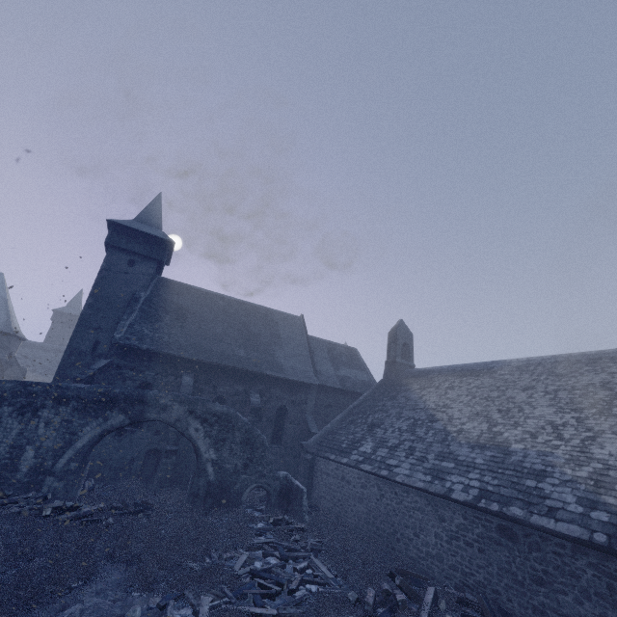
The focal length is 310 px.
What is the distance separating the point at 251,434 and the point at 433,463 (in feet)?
27.4

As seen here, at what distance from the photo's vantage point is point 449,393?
16422 mm

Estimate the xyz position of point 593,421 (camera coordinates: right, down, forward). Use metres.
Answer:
(9.32, 3.71, 10.09)

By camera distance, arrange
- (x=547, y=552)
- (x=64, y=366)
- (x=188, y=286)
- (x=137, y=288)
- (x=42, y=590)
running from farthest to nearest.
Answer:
(x=188, y=286), (x=137, y=288), (x=64, y=366), (x=547, y=552), (x=42, y=590)

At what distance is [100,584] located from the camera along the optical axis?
7.70 m

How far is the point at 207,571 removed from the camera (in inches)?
328

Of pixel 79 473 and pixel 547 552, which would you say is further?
pixel 79 473

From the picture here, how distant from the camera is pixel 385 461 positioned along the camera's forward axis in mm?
14062

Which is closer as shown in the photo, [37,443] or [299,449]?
[37,443]

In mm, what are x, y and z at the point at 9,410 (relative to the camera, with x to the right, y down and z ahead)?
(-11712, 3979, 12070)

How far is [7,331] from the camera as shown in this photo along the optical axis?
23.0m

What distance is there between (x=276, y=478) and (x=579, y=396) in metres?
13.3

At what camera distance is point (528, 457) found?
1012 centimetres

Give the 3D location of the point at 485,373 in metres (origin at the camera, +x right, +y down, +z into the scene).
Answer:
(9.52, 3.50, 16.61)

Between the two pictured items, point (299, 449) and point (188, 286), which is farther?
point (188, 286)

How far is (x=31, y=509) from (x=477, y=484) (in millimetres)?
14805

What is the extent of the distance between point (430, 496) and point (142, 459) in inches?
577

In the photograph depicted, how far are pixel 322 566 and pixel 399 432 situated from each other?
7249 millimetres

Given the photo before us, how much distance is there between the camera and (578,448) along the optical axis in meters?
9.44

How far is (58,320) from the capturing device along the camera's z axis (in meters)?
48.9

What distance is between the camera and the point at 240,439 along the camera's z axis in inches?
591

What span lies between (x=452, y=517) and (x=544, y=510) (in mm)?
2920

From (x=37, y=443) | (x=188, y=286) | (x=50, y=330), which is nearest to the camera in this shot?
(x=37, y=443)
